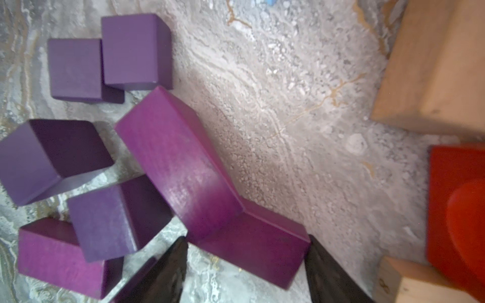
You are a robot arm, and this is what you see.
how far away is the purple brick at 257,249 from the camera in this shot
approximately 0.085 m
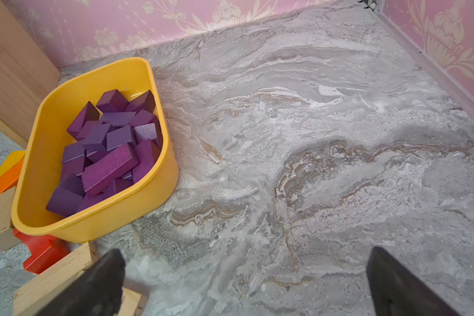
how far away is the tan block at 53,282 from the camera in this shot
approximately 0.242 m
